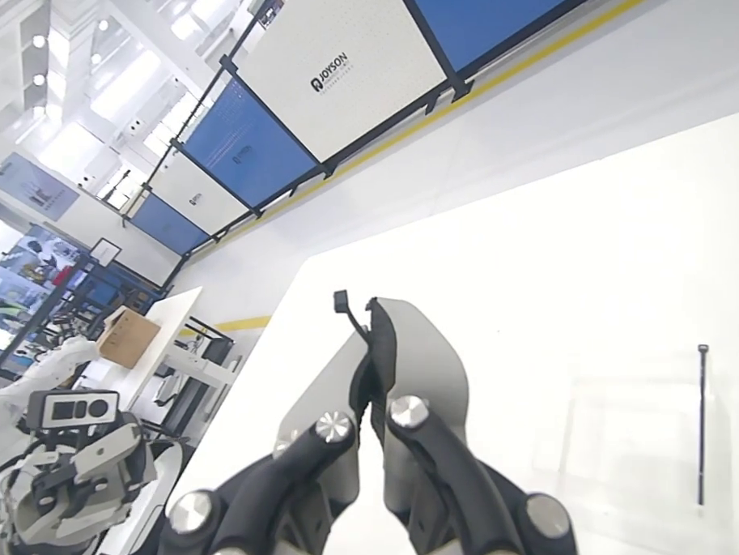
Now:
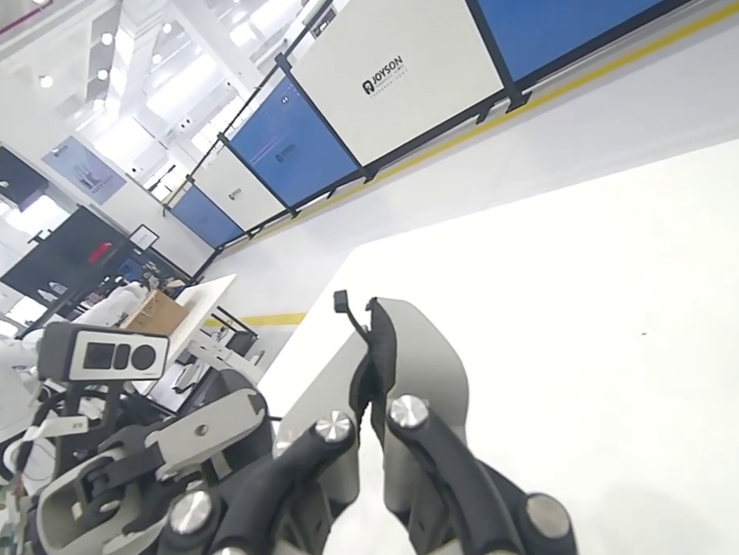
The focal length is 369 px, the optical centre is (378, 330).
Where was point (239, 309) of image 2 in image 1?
[212, 317]
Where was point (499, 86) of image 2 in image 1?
[443, 76]
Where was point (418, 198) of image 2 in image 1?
[375, 192]
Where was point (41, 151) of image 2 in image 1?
out of view
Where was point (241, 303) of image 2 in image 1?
[213, 310]
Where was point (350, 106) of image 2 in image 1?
[301, 104]
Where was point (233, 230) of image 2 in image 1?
[198, 235]
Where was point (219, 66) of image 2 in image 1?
[164, 62]
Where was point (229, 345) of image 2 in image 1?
[205, 354]
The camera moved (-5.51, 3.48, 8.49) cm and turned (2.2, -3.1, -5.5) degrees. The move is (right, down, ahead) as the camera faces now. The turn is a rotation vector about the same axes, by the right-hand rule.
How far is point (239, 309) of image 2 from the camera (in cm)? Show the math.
Same point in image 1: (212, 317)
Lens distortion: small
Without the rotation = (212, 317) rotated by (-2.2, 3.1, 5.5) degrees = (237, 317)
Shift in y = 317 − 309 = 8 px, too small to triangulate
Depth ≈ 317.7 cm
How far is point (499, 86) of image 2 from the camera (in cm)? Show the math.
Same point in image 1: (443, 76)
Lens distortion: small
Without the rotation = (443, 76) rotated by (-2.2, 3.1, 5.5) degrees = (485, 101)
Shift in y = 101 − 86 = 15 px
Pixels from centre = 101 − 330 = -229 px
Depth = (focal length × move down − pixels from centre × move ahead) ÷ shift = (369 × 3.48 − (-229) × 8.49) ÷ 15 = (1284.12 − (-1944.21)) ÷ 15 = 3228.33 ÷ 15 = 215.2 cm
